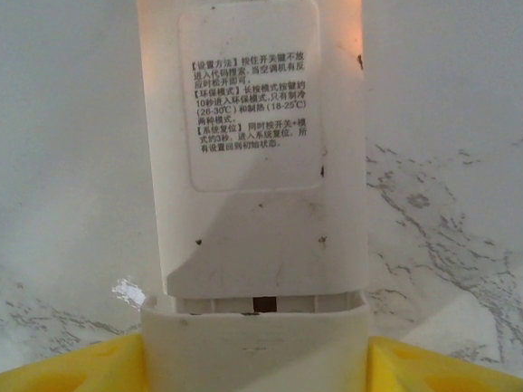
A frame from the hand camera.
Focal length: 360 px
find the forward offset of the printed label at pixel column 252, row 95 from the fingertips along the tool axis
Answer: Around 1.6 cm
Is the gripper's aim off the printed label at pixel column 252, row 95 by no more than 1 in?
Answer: No
